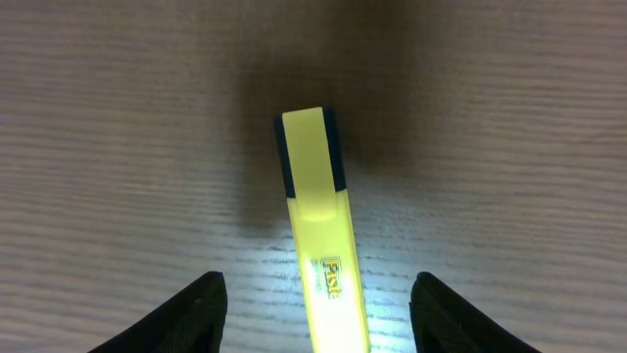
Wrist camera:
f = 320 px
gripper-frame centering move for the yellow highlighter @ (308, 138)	0.2 centimeters left, 3.4 centimeters up.
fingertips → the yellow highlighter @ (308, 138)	5.2 centimeters.
